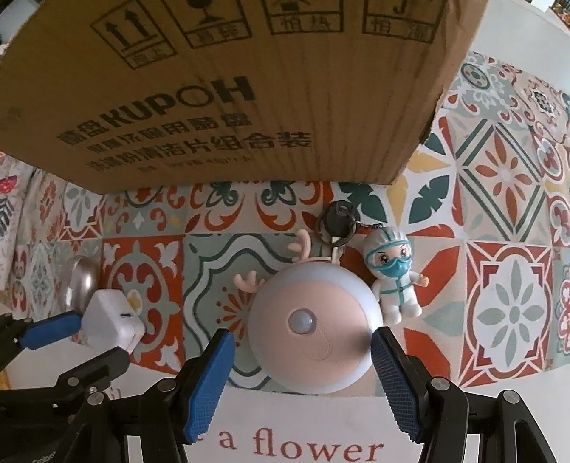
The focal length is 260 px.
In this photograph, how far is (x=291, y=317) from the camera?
0.384 feet

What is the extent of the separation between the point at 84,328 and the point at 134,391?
6.6 centimetres

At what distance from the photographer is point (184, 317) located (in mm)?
162

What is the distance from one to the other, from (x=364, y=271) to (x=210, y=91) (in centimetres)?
12.2

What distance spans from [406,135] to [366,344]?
95mm

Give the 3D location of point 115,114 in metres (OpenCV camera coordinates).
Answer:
(-0.066, -0.048, 0.079)

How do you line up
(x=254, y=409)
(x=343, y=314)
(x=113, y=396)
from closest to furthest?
(x=343, y=314)
(x=254, y=409)
(x=113, y=396)

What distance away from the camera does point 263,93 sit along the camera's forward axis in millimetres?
76

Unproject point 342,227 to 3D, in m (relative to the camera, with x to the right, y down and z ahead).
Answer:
(0.032, -0.002, 0.147)

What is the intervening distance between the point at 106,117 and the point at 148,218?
11.2 cm

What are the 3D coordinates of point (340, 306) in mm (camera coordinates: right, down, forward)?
(25, 34, 115)

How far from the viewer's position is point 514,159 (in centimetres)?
13.8

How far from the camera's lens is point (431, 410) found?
0.056m

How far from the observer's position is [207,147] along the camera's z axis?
0.115 metres

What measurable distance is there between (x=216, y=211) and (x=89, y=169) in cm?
9.2

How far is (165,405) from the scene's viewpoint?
2.35 inches

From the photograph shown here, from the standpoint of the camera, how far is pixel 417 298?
137 millimetres

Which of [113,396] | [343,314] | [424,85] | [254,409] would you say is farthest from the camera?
[113,396]

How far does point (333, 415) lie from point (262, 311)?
86mm

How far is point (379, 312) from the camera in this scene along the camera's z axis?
4.79 inches

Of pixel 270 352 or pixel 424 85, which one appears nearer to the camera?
pixel 424 85

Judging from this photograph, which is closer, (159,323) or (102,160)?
(102,160)
